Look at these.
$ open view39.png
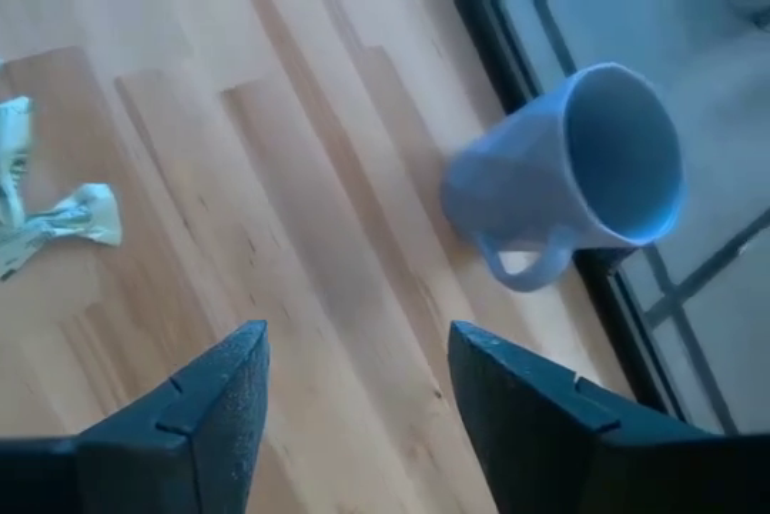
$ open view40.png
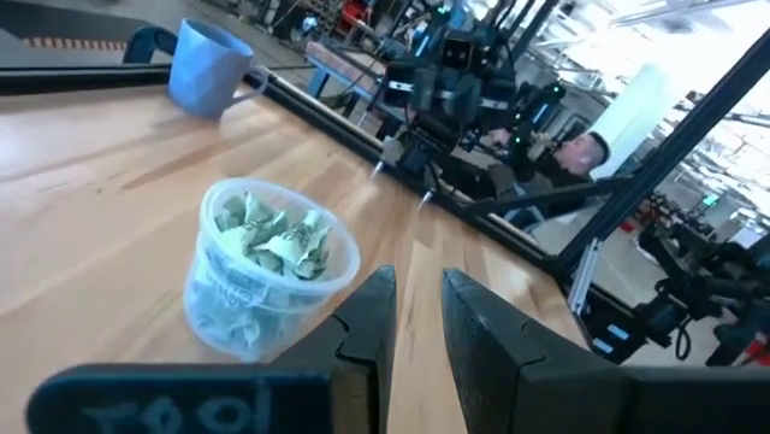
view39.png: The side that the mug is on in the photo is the right.
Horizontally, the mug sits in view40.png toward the left.
